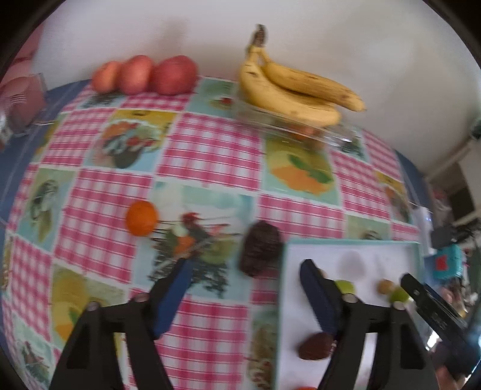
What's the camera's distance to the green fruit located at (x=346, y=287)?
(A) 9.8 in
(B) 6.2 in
(B)
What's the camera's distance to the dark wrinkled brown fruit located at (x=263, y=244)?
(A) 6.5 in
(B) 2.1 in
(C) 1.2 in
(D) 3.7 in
(A)
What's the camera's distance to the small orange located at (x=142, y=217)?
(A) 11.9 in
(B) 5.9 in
(B)
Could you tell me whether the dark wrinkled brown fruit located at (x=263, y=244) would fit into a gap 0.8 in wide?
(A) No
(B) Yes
(A)
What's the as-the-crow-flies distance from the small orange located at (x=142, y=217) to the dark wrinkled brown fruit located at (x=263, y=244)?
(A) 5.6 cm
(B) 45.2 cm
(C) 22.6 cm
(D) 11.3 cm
(D)
